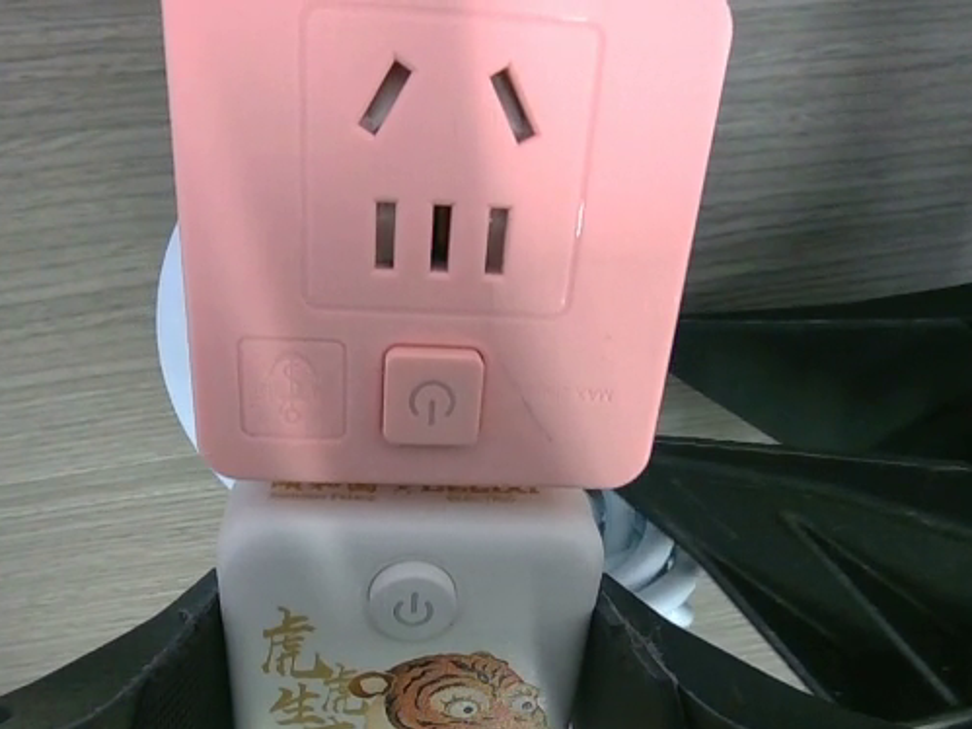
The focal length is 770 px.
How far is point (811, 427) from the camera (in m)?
0.19
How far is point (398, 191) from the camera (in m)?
0.08
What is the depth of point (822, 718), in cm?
7.1
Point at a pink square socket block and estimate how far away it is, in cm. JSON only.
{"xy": [441, 195], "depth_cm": 8.3}
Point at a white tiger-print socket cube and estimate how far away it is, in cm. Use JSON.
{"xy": [406, 624], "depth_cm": 10.8}
